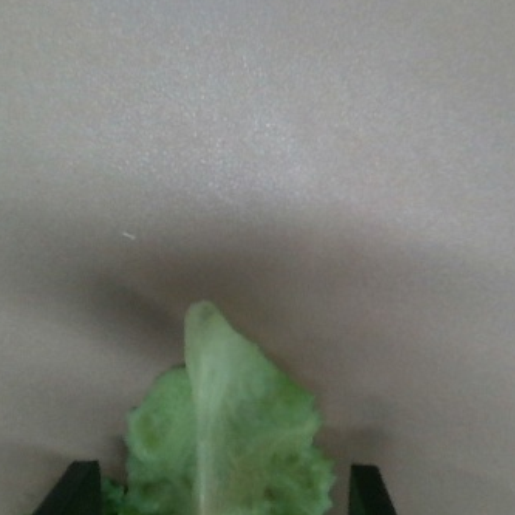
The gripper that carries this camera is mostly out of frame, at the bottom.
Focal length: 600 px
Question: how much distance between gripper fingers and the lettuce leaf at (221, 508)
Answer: 0.7 cm.

